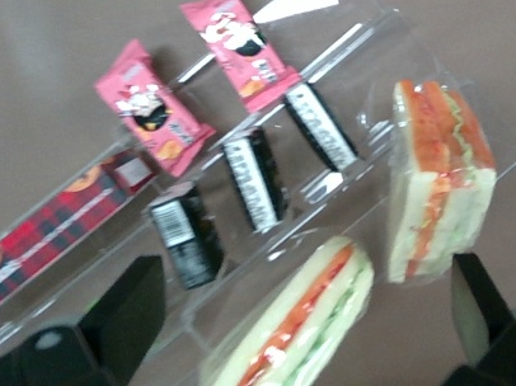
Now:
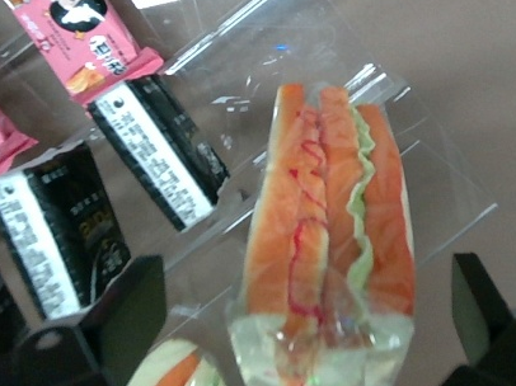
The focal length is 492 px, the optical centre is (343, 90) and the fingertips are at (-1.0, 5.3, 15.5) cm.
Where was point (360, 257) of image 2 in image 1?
[466, 151]
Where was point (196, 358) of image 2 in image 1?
[352, 247]
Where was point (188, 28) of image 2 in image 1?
[310, 52]
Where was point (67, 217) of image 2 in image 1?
[265, 167]
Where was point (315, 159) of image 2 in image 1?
[430, 116]
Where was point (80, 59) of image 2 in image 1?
[249, 74]
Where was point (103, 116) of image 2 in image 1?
[290, 103]
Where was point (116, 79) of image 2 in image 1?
[271, 86]
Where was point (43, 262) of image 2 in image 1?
[255, 192]
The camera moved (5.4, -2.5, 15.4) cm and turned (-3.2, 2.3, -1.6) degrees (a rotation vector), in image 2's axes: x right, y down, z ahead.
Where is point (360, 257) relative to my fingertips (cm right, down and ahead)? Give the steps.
Same point in image 1: (466, 151)
Lens distortion: small
Without the rotation = (466, 151) rotated by (3.2, -2.3, 1.6) degrees = (443, 126)
Parallax in y = 126 - 257 = -131 px
Pixels from centre = 126 - 90 = 36 px
Depth = (focal length × move down - pixels from centre × move ahead) / parallax = (492 × (-2.5) - 36 × 15.4) / (-131) = (-1230 - 554.4) / (-131) = -1784.4 / (-131) = 13.6 cm
Right of the camera = (x - centre x) × depth / focal length = (360 - 343) × 13.6 / 492 = 0.5 cm
Down from the camera = (y - centre y) × depth / focal length = (257 - 90) × 13.6 / 492 = 4.6 cm
Offset = (right, down, depth) - fingertips = (0.5, 4.6, 13.6) - (-1.0, 5.3, 15.5) = (1.5, -0.7, -1.9) cm
Between the fingers? yes
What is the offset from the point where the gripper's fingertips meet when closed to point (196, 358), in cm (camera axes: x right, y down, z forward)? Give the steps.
Same point in image 1: (352, 247)
Lens distortion: small
Without the rotation = (352, 247) rotated by (3.2, -2.3, 1.6) degrees = (328, 217)
Parallax in y = 217 - 358 = -141 px
Pixels from centre = 217 - 90 = 127 px
Depth = (focal length × move down - pixels from centre × move ahead) / parallax = (492 × (-2.5) - 127 × 15.4) / (-141) = (-1230 - 1955.8) / (-141) = -3185.8 / (-141) = 22.6 cm
Right of the camera ≈ -6.9 cm
Down from the camera ≈ 12.5 cm
Offset = (right, down, depth) - fingertips = (-6.9, 12.5, 22.6) - (-1.0, 5.3, 15.5) = (-5.9, 7.2, 7.1) cm
Between the fingers? no
